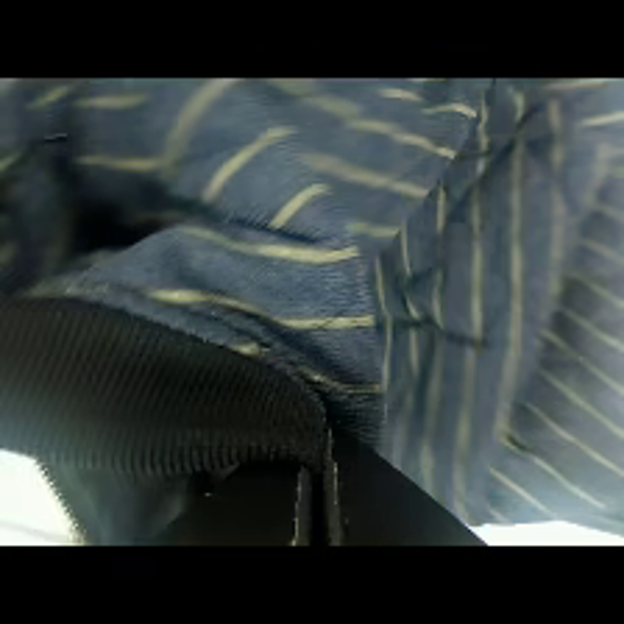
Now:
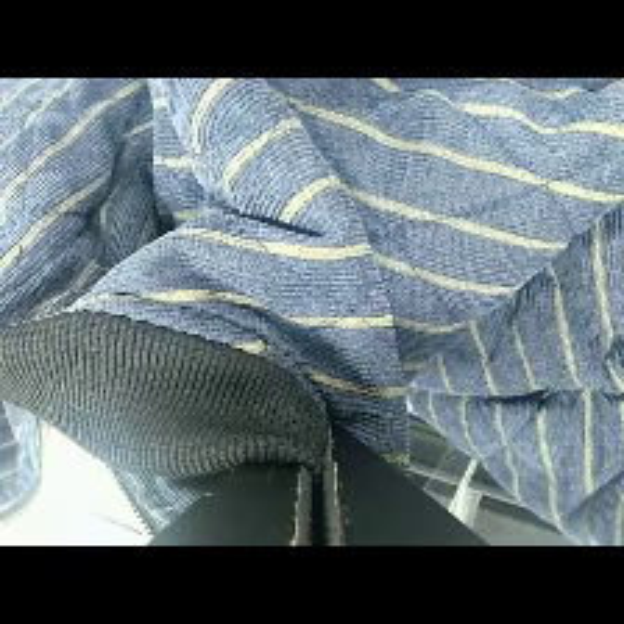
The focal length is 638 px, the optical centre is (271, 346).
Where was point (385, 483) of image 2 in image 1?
on the gripper
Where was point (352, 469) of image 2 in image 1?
on the gripper
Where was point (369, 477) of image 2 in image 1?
on the gripper
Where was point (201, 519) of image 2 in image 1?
on the gripper
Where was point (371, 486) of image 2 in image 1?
on the gripper
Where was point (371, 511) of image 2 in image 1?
on the gripper
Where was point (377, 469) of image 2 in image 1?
on the gripper
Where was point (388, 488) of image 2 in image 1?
on the gripper
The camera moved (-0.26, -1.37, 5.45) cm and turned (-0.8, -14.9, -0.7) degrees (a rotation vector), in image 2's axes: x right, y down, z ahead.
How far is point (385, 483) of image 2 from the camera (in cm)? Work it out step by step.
Same point in image 1: it moves with the camera, so can't triangulate
Estimated depth ≈ 12.5 cm
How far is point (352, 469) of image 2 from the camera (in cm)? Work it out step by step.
Same point in image 1: it moves with the camera, so can't triangulate
Estimated depth ≈ 13.4 cm
